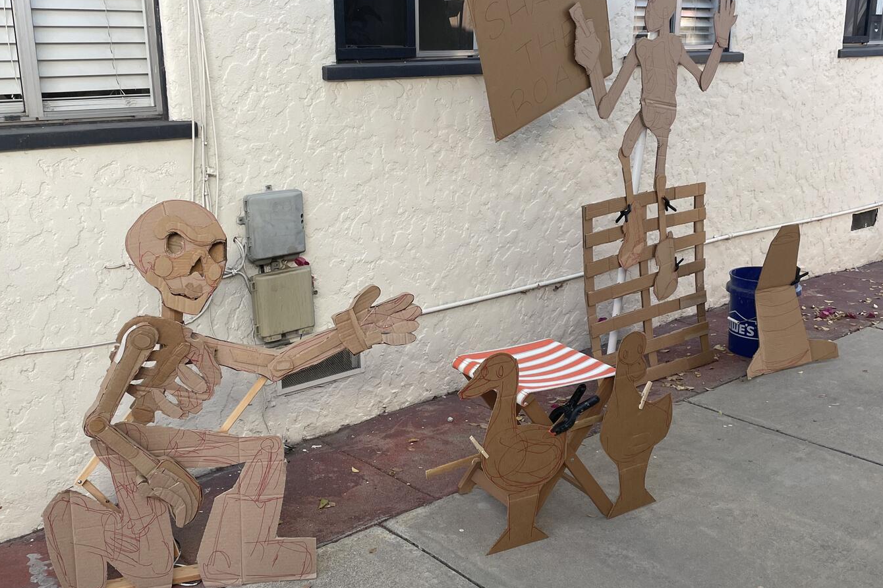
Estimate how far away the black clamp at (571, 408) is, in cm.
358.2
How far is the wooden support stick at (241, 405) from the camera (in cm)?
338.3
